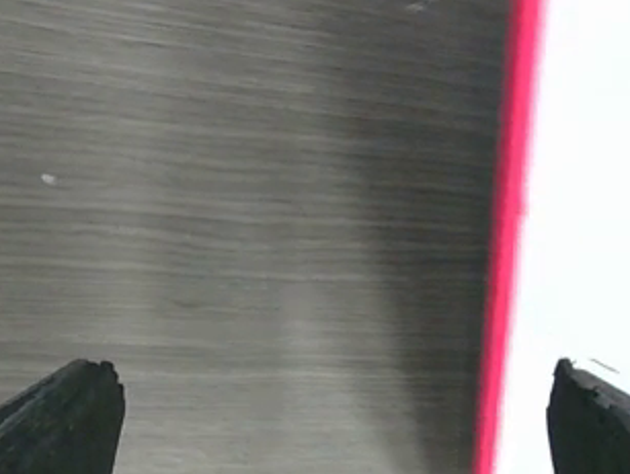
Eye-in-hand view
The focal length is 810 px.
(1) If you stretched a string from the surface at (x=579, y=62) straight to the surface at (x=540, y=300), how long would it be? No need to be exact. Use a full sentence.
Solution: Measured point to point, the surface at (x=579, y=62) and the surface at (x=540, y=300) are 0.07 meters apart.
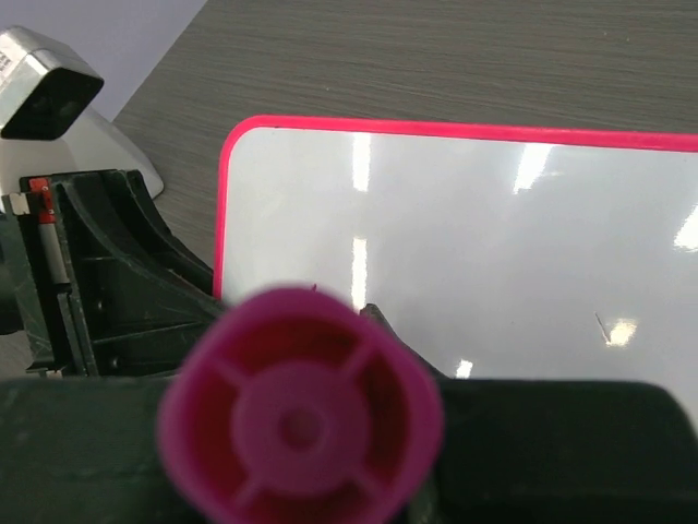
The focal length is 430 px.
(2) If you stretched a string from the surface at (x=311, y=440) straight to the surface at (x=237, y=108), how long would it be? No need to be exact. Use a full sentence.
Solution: Measured point to point, the surface at (x=311, y=440) and the surface at (x=237, y=108) are 0.51 meters apart.
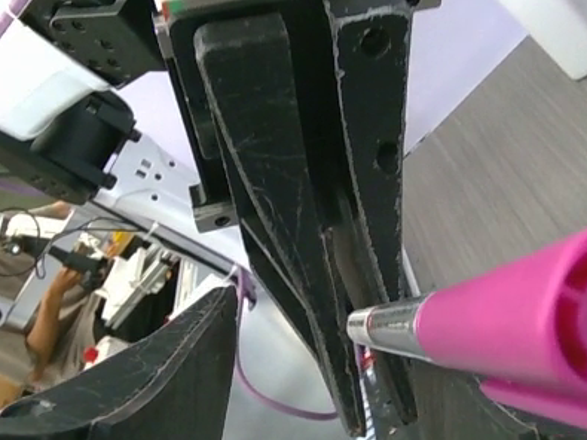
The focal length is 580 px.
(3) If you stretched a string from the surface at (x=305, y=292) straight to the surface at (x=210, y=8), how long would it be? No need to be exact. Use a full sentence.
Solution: Measured point to point, the surface at (x=305, y=292) and the surface at (x=210, y=8) are 0.08 meters apart.
